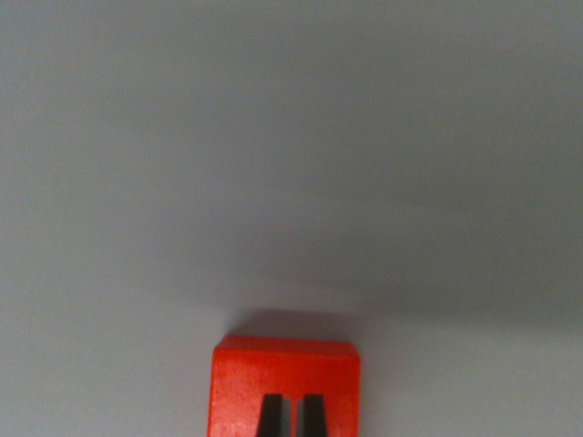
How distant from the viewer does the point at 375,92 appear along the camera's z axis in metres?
0.19

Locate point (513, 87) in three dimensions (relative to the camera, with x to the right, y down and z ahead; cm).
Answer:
(7.2, -4.5, 18.7)

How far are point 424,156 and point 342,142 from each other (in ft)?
0.09

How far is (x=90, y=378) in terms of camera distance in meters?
0.19

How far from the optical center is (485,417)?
0.18 metres

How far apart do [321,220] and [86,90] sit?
3.57 inches

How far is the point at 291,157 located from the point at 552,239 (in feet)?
0.30

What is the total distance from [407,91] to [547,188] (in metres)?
0.06

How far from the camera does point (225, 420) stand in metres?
0.16

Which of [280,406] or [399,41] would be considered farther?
[399,41]

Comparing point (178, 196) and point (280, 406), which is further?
point (178, 196)

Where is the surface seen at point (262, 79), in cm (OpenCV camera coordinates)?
(-1.1, -4.9, 18.8)

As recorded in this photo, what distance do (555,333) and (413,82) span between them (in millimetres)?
96

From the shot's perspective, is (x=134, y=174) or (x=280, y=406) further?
(x=134, y=174)

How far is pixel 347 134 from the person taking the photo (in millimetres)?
188

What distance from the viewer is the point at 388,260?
0.19 meters

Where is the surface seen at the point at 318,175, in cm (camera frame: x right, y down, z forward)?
(0.8, -1.7, 18.8)

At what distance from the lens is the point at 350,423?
164 mm

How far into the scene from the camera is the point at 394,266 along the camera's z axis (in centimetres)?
18.7

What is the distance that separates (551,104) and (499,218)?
0.137ft

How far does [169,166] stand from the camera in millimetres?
189
